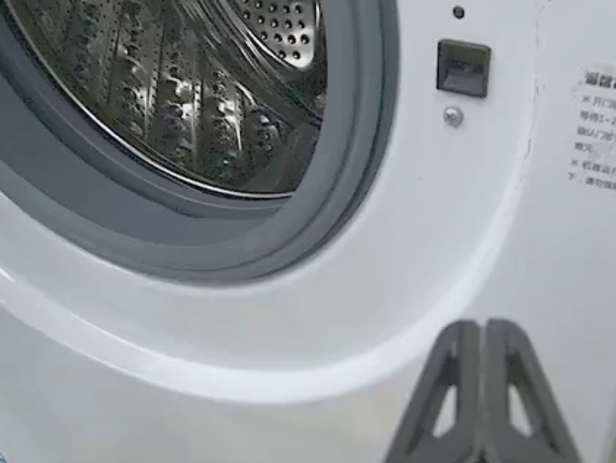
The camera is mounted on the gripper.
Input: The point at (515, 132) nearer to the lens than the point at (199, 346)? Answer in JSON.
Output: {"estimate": true}
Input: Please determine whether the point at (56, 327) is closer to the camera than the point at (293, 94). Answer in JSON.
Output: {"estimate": false}
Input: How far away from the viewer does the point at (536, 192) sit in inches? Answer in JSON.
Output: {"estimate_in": 11.3}
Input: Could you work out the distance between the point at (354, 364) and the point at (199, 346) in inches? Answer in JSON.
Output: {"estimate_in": 4.8}
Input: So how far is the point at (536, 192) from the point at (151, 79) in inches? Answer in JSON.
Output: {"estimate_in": 12.1}
